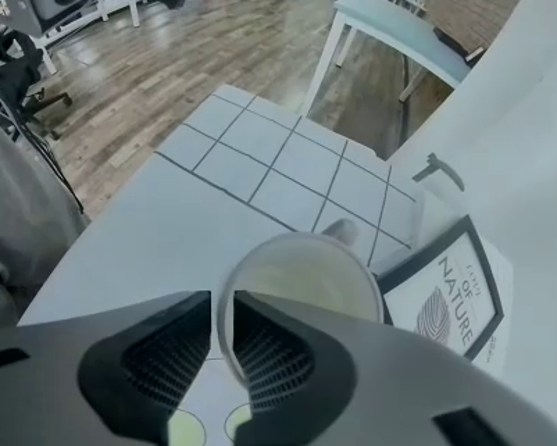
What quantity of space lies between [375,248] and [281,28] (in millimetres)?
2680

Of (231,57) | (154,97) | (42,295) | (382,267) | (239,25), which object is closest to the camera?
(42,295)

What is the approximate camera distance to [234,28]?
5.136 feet

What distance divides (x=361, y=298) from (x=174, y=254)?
0.145m

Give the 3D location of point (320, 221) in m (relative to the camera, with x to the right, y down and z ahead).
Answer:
(0.042, -0.001, 0.214)

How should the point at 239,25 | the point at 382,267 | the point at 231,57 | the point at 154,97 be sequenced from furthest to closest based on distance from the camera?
1. the point at 239,25
2. the point at 231,57
3. the point at 154,97
4. the point at 382,267

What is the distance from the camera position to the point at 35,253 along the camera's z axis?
152mm

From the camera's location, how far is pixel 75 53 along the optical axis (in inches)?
36.95

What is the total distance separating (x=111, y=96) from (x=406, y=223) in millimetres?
1654

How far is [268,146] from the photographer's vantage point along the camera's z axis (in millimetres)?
227

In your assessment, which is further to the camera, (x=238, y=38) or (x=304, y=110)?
(x=238, y=38)

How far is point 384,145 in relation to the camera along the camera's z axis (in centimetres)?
149.5

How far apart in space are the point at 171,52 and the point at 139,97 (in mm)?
651

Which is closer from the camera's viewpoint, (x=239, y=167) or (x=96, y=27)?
(x=239, y=167)

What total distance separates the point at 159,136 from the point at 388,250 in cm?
118.5

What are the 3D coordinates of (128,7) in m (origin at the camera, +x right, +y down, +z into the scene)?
(-1.760, -2.784, 1.345)

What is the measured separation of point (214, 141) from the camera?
211 millimetres

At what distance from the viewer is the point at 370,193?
24.4cm

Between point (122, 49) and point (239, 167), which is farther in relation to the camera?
point (122, 49)

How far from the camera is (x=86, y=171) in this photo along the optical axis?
776 mm

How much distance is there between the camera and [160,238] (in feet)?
0.543

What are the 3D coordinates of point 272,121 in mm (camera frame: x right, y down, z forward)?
(-3, -124, 241)

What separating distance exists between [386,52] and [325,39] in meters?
1.081
